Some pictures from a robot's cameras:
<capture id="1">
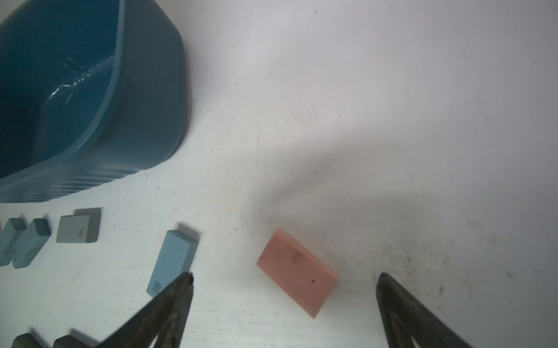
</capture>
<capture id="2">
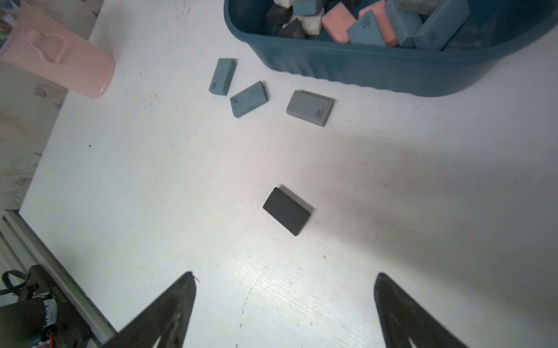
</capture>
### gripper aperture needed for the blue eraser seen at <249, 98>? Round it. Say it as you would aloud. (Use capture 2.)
Three centimetres

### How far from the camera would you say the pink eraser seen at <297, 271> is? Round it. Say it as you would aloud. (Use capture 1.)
Eleven centimetres

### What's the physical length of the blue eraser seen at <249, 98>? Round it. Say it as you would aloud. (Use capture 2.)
Five centimetres

